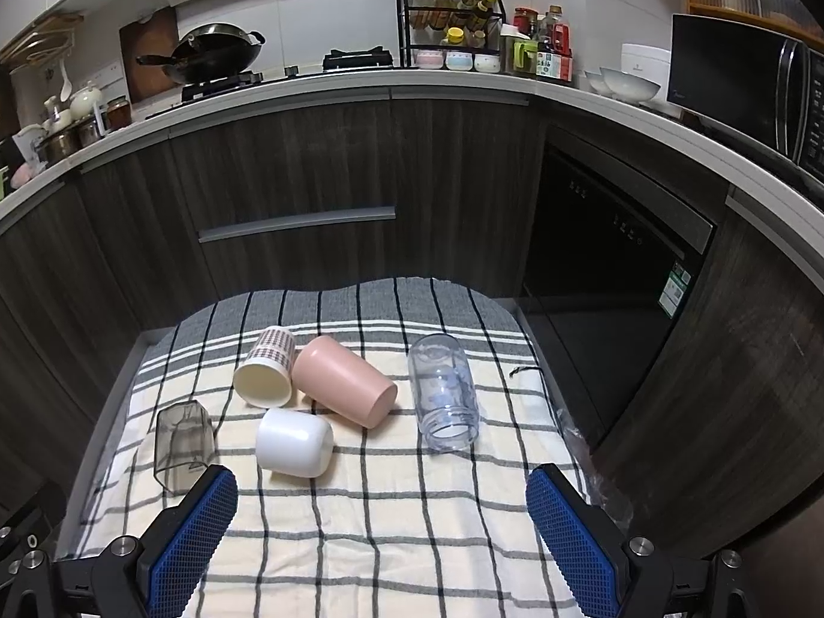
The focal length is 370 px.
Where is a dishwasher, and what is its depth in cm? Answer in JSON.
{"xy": [617, 249], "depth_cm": 58.5}
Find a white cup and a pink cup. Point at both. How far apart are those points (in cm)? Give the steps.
White cup: pixel (294, 443), depth ≈ 34.4 cm
Pink cup: pixel (331, 373), depth ≈ 40.1 cm
Offset across the image ≈ 7.3 cm
Depth offset = 40.1 − 34.4 = 5.7 cm
Distance = √(offset across the image² + depth offset²) = √(7.3² + 5.7²) = 9.3 cm
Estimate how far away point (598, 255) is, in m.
0.659
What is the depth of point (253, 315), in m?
0.580
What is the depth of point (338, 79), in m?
0.675
